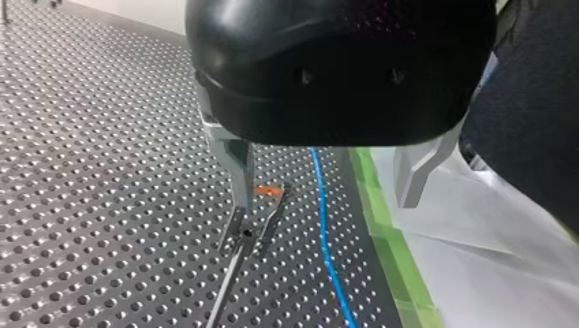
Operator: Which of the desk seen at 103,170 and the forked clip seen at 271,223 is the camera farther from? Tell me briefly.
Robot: Probably the desk.
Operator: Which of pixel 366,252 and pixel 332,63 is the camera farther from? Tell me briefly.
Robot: Probably pixel 366,252.
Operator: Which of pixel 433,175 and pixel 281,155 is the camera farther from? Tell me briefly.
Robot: Probably pixel 433,175.
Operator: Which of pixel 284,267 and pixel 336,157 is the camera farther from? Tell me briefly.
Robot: Probably pixel 336,157.
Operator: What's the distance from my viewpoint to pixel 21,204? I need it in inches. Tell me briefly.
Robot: I'd estimate 14.9 inches.
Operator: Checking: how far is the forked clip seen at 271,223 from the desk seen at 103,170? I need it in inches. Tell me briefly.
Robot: Just about 10.6 inches.
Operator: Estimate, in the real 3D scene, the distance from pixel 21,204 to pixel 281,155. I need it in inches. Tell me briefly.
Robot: About 12.6 inches apart.
